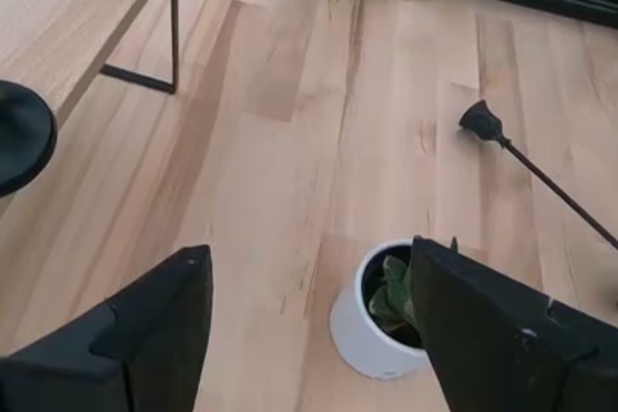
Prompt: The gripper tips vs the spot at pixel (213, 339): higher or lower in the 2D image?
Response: In the 2D image, the gripper tips appear higher than the spot at pixel (213, 339).

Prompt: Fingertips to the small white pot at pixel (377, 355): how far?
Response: 9.0 inches away.

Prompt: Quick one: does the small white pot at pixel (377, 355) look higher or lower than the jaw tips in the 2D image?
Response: In the 2D image, the small white pot at pixel (377, 355) appears lower than the jaw tips.

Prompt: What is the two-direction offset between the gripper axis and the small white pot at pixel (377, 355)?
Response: It's 2.2 inches right and 6.1 inches down in the gripper's frame.

